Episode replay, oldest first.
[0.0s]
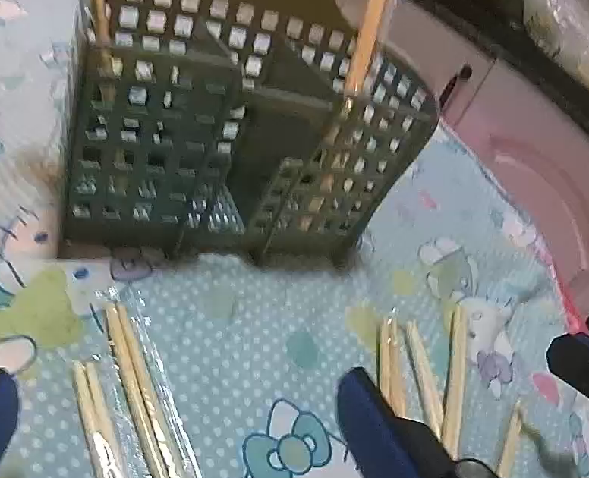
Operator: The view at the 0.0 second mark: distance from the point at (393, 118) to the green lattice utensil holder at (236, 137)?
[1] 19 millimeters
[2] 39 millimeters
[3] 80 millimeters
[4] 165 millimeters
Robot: [3] 80 millimeters
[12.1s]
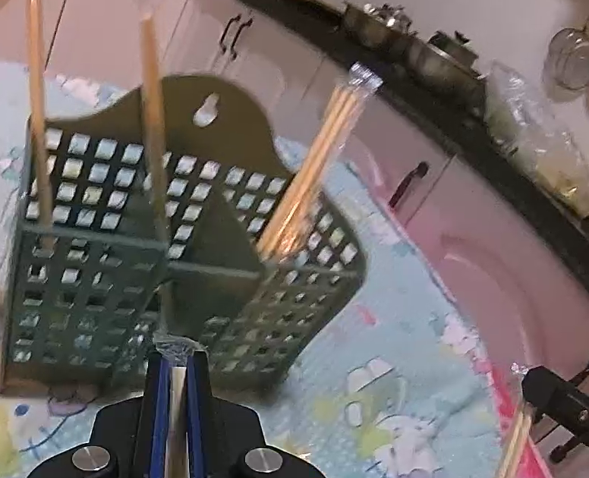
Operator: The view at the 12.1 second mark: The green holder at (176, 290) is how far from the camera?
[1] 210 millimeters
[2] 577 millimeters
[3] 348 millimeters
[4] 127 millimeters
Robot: [1] 210 millimeters
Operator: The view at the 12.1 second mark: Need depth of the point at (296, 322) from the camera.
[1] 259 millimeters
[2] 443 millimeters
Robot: [1] 259 millimeters
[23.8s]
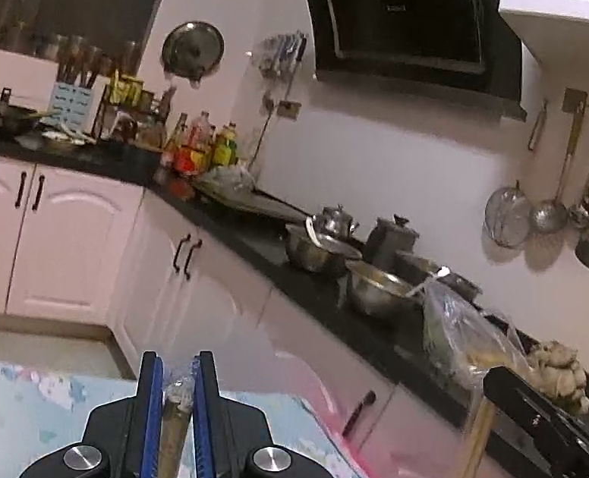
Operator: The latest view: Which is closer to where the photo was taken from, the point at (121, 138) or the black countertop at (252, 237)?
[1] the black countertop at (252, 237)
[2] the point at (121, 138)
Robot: [1] the black countertop at (252, 237)
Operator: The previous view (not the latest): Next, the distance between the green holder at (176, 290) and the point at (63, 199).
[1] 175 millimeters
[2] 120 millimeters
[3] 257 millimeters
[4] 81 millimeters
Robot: [4] 81 millimeters
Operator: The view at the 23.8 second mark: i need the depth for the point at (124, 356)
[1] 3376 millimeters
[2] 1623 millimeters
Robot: [2] 1623 millimeters
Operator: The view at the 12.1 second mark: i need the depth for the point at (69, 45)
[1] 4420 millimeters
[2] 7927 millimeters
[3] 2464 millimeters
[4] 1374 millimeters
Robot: [4] 1374 millimeters
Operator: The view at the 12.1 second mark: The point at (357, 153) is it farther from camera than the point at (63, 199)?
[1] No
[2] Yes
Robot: [2] Yes
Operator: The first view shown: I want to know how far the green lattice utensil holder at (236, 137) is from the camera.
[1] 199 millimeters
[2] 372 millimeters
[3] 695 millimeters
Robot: [1] 199 millimeters
